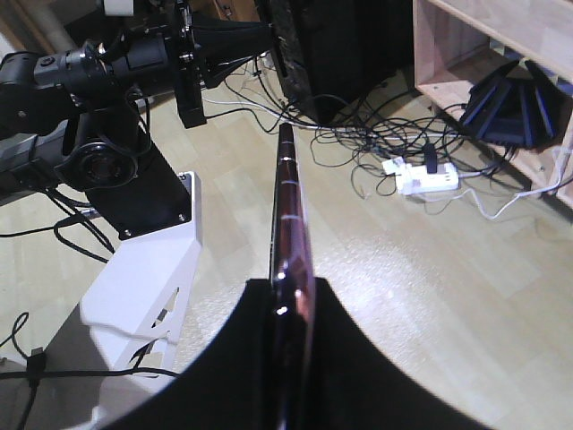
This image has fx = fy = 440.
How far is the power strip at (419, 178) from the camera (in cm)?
132.7
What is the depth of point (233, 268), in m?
1.37
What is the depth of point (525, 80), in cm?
120.3
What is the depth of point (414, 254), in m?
1.28
